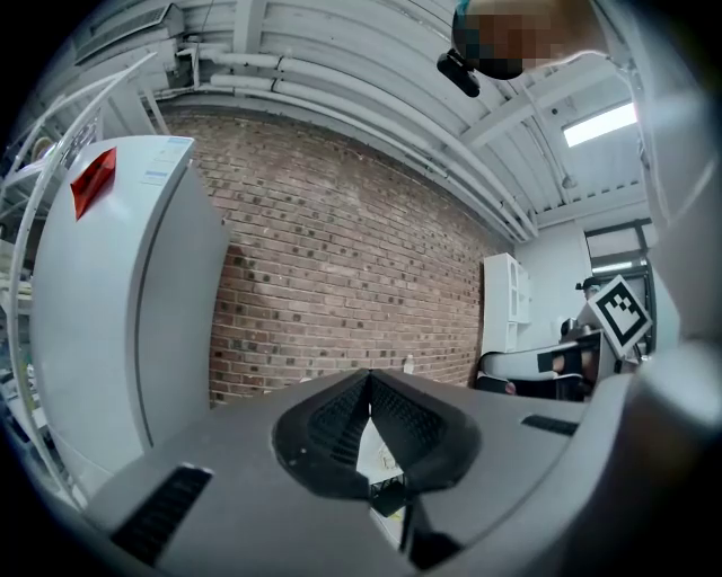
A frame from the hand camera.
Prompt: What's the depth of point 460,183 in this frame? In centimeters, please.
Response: 137 cm

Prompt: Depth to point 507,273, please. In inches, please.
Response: 52 in

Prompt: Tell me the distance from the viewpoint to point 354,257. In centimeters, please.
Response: 100 cm

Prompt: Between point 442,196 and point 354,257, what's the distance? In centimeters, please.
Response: 118 cm

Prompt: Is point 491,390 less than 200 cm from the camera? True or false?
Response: true

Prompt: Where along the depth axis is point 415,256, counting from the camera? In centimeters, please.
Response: 121 cm

